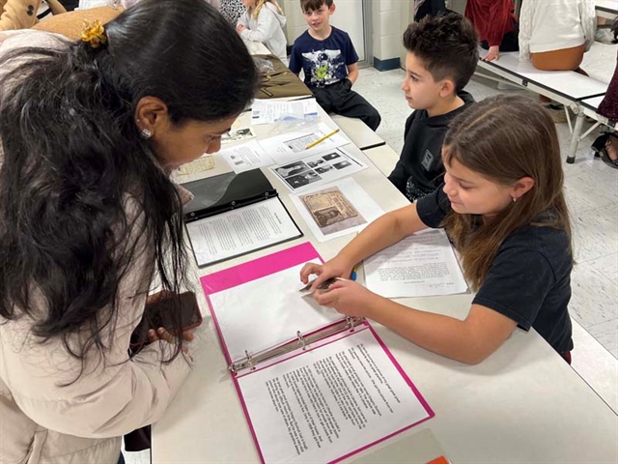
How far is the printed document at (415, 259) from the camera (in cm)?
97.4
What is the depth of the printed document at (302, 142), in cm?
154.3
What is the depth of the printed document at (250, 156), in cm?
149.9
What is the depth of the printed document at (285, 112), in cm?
178.6
